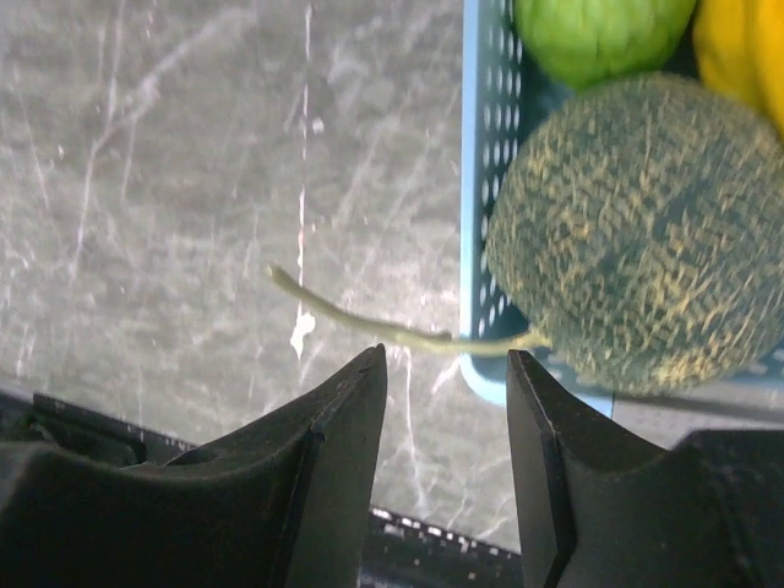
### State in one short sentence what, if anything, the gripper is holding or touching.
The gripper's jaws are open and don't appear to be holding anything.

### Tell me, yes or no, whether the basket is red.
No, it's blue.

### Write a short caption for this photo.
Open gripper above a basket of colourful produce

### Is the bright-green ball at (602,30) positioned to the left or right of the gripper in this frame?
right

